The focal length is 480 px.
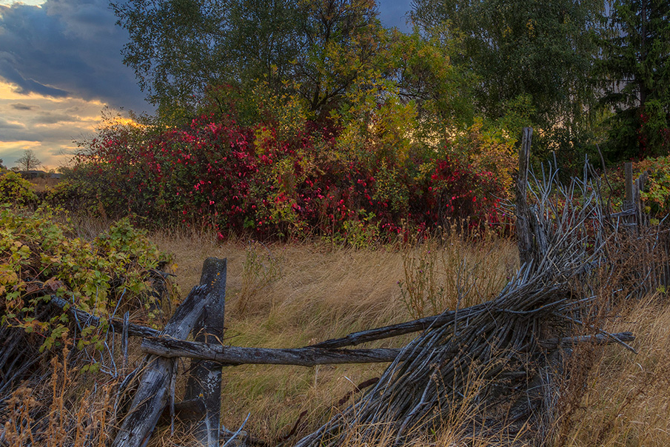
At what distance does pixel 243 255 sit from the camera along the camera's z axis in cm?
800

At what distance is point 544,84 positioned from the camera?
19.7m

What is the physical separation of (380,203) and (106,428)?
25.6ft

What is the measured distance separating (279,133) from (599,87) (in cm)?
1538

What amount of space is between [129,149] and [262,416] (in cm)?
864

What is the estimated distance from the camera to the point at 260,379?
3971 mm

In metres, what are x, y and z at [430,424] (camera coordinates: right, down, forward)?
(0.53, 1.10, 2.77)

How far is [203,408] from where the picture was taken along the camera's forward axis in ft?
9.69

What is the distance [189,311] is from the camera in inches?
123

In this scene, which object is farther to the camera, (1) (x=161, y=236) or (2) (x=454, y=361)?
(1) (x=161, y=236)

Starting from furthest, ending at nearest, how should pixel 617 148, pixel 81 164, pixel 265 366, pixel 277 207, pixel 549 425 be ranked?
pixel 617 148 > pixel 81 164 > pixel 277 207 > pixel 265 366 > pixel 549 425

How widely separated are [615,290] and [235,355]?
237 cm

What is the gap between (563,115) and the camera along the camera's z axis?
20044 mm

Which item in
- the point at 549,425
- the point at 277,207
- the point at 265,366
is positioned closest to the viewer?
the point at 549,425

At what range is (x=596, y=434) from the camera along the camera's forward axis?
2.65m

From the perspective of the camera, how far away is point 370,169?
9574 millimetres

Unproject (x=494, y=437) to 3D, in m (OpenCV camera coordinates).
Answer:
(0.85, 1.13, 2.69)

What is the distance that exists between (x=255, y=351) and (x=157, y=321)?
4.49ft

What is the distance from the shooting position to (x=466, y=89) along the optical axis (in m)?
16.7

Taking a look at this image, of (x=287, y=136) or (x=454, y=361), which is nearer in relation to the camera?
(x=454, y=361)

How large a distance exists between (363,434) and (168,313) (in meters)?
2.87

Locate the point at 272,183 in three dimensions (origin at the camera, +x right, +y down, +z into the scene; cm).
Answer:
(-123, -82, 945)

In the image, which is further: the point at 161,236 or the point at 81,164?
the point at 81,164
